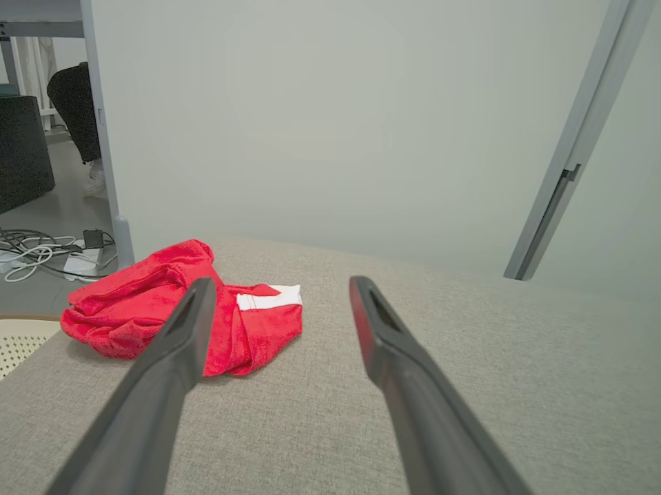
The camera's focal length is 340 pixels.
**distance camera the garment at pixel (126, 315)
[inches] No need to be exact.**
10

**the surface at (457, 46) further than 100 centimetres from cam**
Nope.

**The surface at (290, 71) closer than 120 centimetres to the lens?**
Yep.

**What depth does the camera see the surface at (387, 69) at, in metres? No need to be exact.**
0.67

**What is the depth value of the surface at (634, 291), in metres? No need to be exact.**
0.80

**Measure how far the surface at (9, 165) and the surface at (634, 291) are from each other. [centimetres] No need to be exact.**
206

